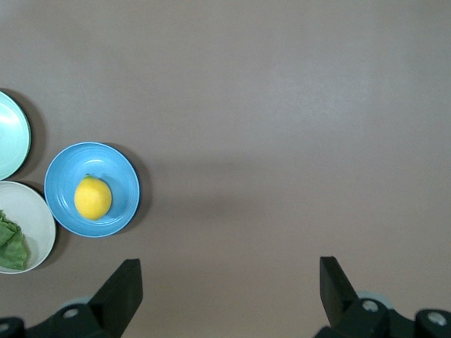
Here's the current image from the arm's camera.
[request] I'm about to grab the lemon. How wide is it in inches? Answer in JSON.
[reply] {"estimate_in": 3}
